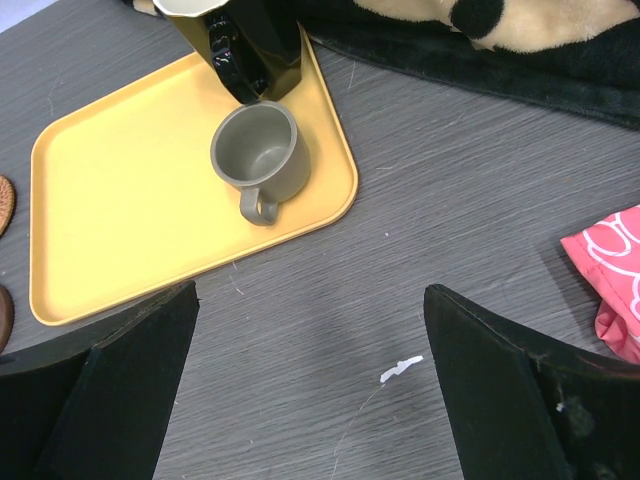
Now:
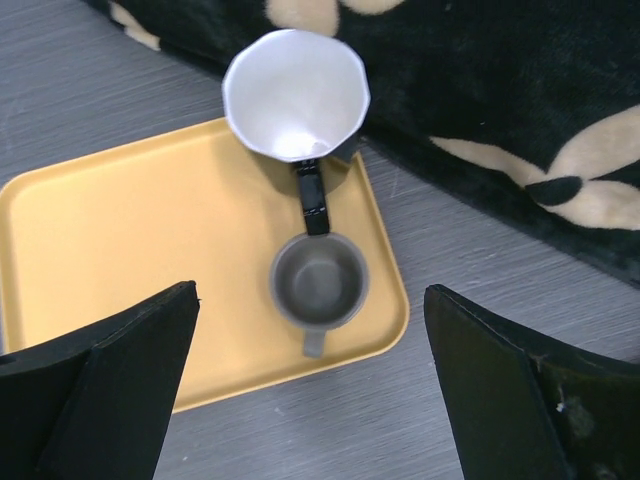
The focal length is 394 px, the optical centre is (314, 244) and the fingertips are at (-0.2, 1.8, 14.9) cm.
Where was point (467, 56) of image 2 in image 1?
out of view
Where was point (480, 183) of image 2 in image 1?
[430, 51]
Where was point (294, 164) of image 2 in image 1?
[205, 21]
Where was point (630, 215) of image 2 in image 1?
[572, 19]
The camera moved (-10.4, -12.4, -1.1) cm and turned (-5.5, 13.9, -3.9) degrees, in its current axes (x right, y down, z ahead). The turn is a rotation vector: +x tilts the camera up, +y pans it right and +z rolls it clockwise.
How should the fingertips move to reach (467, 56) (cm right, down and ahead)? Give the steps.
Same point in image 1: out of view, so can't triangulate
Depth by eye ≈ 19.3 cm
Right of the camera = (x − centre x) × depth ÷ focal length = (467 − 314) × 19.3 ÷ 394 = 7.5 cm
Down from the camera = (y − centre y) × depth ÷ focal length = (56 − 244) × 19.3 ÷ 394 = -9.2 cm
From the fingertips = (right, down, depth) − fingertips = (7.5, -9.2, 19.3) − (-0.2, 1.8, 14.9) = (7.7, -11.0, 4.4) cm
If I closed now, would that point be between the fingertips? no
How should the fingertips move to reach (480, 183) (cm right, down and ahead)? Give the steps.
Same point in image 1: (430, 51)
Lens distortion: small
Without the rotation = (430, 51) rotated by (5.5, -13.9, 3.9) degrees = (349, 17)
Shift in y = 17 − 183 = -166 px
Pixels from centre = 17 − 244 = -227 px
Depth = (focal length × move down − pixels from centre × move ahead) ÷ shift = (394 × (-12.4) − (-227) × (-1.1)) ÷ (-166) = (-4885.6 − 249.7) ÷ (-166) = -5135.3 ÷ (-166) = 30.9 cm
Right of the camera = (x − centre x) × depth ÷ focal length = (480 − 314) × 30.9 ÷ 394 = 13.0 cm
Down from the camera = (y − centre y) × depth ÷ focal length = (183 − 244) × 30.9 ÷ 394 = -4.8 cm
From the fingertips = (right, down, depth) − fingertips = (13.0, -4.8, 30.9) − (-0.2, 1.8, 14.9) = (13.2, -6.6, 16.0) cm
If I closed now, would that point be between the fingertips? no
